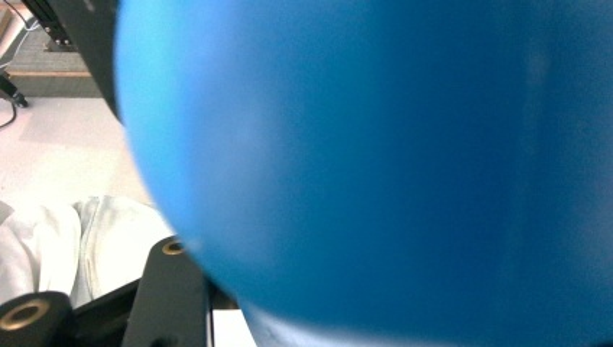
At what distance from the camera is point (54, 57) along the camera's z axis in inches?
51.59

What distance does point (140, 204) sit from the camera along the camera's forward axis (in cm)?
48.6

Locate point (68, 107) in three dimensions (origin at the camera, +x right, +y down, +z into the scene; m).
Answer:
(-0.919, -0.253, 1.208)

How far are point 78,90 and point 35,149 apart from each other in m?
0.289

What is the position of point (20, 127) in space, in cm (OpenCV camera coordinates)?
(-106.2, -16.8, 116.3)

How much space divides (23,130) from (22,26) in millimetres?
611

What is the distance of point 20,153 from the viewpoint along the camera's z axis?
1.106m

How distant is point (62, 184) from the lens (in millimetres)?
1040

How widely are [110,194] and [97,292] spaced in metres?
0.723

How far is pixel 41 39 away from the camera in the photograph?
136.2 cm

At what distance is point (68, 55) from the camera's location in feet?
4.308

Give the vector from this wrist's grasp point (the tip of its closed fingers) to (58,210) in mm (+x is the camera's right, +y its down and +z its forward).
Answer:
(-350, 45, 318)

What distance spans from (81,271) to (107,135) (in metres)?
0.900

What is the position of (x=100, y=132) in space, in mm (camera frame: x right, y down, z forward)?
(-756, -150, 1149)

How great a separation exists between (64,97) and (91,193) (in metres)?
0.495

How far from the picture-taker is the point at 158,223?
1.454ft

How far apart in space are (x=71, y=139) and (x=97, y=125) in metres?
0.099

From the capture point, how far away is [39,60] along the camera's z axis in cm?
130.2

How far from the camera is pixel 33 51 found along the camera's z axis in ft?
4.354
